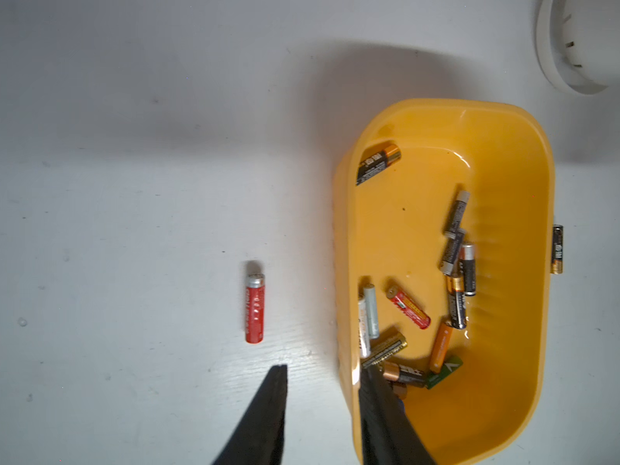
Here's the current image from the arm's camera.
Input: What margin of depth does the yellow storage box @ (407, 226) have over the bench @ (118, 202) (cm)? No need to be exact. Number only.
Output: 5
Input: Measure the bench @ (118, 202) to the spot at pixel (293, 407), straight line. (Unit: cm) No need to be exact. Number only.
Output: 20
Input: Give me the range from the camera to the spot at pixel (125, 21). (Unit: cm) No need to be exact. Number only.
Output: 17
Input: Where along the depth axis is the spot at pixel (524, 95), counting from the camera (cm)? No need to be exact. Number only.
Output: 24
Input: Quick sanity check: the red battery @ (255, 308) more than 41 centimeters out from the camera? Write 1 for yes and 0 for no.
Output: 0
Input: I'd like the distance from the camera to the spot at pixel (252, 241). (Unit: cm) No need to be exact. Number only.
Output: 20
Input: Can you tell how far the spot at pixel (293, 407) is from the camera (cm)? No need to be exact. Number only.
Output: 22
